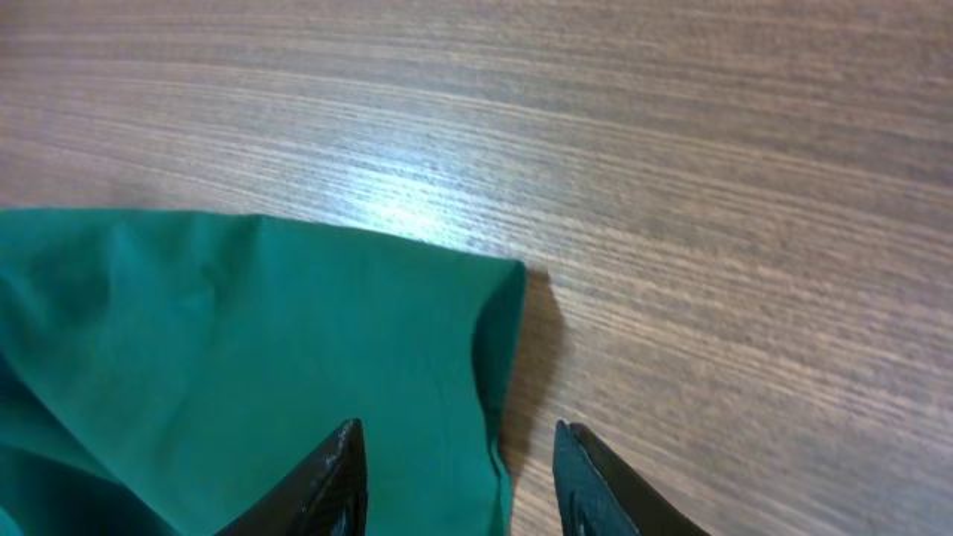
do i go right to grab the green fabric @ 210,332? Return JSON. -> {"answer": false}
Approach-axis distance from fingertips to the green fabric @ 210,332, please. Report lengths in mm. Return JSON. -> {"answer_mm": 135}
